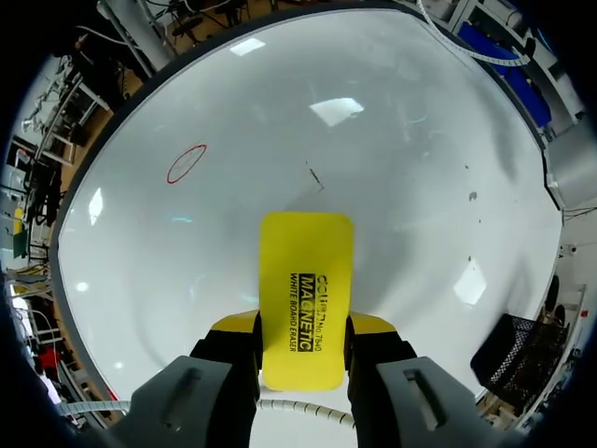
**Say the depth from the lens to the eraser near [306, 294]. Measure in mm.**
Roughly 88 mm from the viewpoint.

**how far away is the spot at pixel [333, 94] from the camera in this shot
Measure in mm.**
It's 141 mm away.

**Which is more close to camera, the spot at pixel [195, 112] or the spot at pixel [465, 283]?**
Closer: the spot at pixel [465, 283]

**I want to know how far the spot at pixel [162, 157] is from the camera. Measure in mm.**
Depth: 141 mm.

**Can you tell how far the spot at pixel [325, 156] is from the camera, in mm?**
Estimated at 134 mm.

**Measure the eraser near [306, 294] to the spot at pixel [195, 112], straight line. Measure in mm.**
Estimated: 187 mm.

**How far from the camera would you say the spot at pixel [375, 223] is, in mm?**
Approximately 127 mm.

